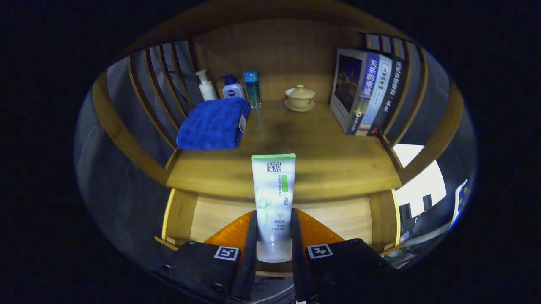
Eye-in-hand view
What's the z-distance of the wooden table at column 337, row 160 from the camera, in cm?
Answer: About 29.0 centimetres from the camera.
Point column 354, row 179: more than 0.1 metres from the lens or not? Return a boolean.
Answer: True
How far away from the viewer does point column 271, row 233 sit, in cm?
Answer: Roughly 10.1 centimetres from the viewpoint.
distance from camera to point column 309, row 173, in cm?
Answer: Looks like 27.6 centimetres.
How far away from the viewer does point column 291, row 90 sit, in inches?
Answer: About 15.6 inches from the camera.
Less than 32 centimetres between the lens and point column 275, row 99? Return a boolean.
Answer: False
